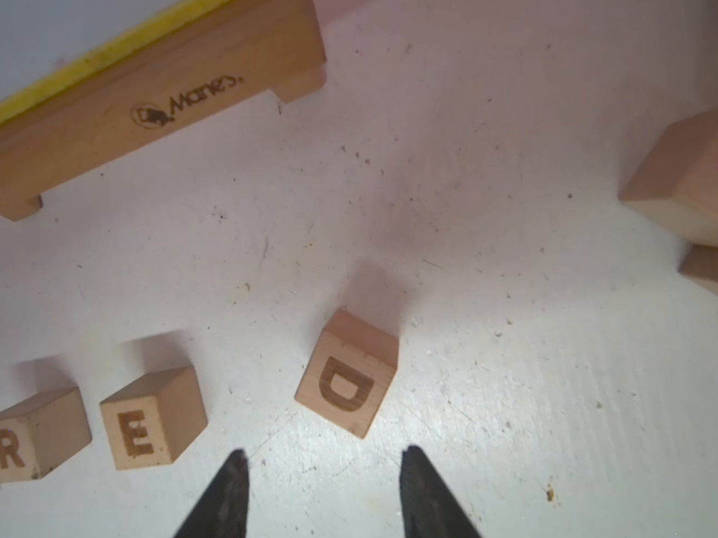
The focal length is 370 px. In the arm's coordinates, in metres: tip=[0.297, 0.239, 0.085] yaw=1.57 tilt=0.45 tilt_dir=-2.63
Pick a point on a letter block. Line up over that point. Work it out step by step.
Letter block: at (352, 367)
Going straight down, the gripper lands at: (360, 394)
Gap right in the picture ≈ -0.003 m
Gap up in the picture ≈ 0.010 m
Picture right, in the arm's axes = (cos(yaw), sin(yaw)) = (cos(1.57), sin(1.57)) = (0.001, 1.000)
Picture up, in the arm's axes = (-sin(yaw), cos(yaw)) = (-1.000, 0.001)
Move = gap right × picture right + gap up × picture up = -0.003 × (0.001, 1.000) + 0.010 × (-1.000, 0.001) = (-0.010, -0.003) m
New position = tip + move = (0.297, 0.239) + (-0.010, -0.003) = (0.287, 0.236) m
Distance to move = √((-0.010)² + (-0.003)²) = 0.010 m
Already lined up (within 0.02 m)? 0.010 < 0.02, so yes
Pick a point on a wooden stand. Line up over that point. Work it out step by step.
Wooden stand: at (253, 46)
Going straight down, the gripper lands at: (360, 394)
Gap right in the picture ≈ -0.030 m
Gap up in the picture ≈ 0.109 m
Picture right, in the arm's axes = (cos(yaw), sin(yaw)) = (cos(1.57), sin(1.57)) = (0.001, 1.000)
Picture up, in the arm's axes = (-sin(yaw), cos(yaw)) = (-1.000, 0.001)
Move = gap right × picture right + gap up × picture up = -0.030 × (0.001, 1.000) + 0.109 × (-1.000, 0.001) = (-0.109, -0.030) m
New position = tip + move = (0.297, 0.239) + (-0.109, -0.030) = (0.188, 0.209) m
Distance to move = √((-0.109)² + (-0.030)²) = 0.113 m
Already lined up (within 0.02 m)? 0.113 ≥ 0.02, so no
